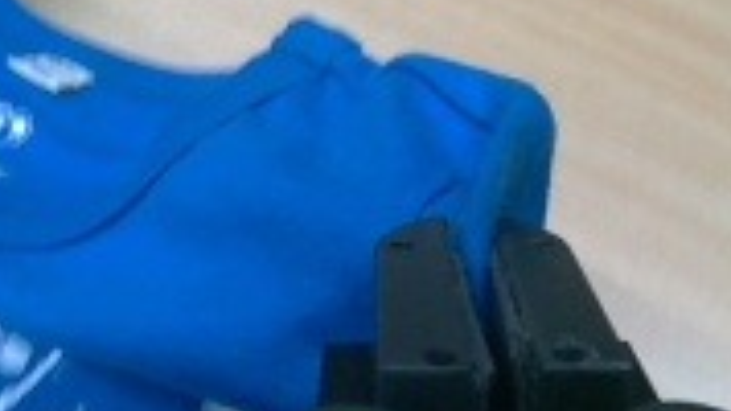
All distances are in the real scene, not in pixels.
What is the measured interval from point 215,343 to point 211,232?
0.021m

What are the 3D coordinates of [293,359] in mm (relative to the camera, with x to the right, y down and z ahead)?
(-13, 27, 156)

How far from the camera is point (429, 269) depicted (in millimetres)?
97

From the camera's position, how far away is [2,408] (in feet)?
0.610

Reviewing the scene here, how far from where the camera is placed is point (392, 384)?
0.251ft

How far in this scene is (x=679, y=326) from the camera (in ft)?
0.649

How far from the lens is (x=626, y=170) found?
224mm

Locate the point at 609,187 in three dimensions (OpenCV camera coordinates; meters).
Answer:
(0.061, -0.005, 0.222)

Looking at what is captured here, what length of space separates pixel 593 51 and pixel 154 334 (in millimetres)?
150

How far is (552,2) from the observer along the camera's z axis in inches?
10.30

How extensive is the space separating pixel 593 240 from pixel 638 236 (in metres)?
0.011

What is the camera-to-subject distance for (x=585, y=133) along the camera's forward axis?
232 mm

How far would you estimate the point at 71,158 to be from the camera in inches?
7.27

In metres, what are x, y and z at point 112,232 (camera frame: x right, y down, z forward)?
(-0.048, 0.005, 0.171)

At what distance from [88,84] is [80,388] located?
0.065 m

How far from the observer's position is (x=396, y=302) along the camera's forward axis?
0.089m
